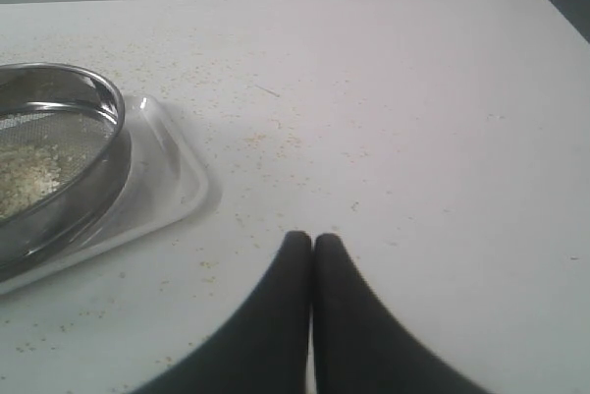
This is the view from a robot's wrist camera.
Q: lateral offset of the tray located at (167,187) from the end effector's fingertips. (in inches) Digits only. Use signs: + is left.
4.3

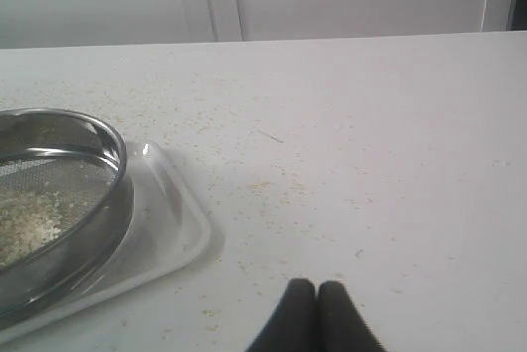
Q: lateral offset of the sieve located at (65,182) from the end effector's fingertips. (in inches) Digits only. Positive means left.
8.3

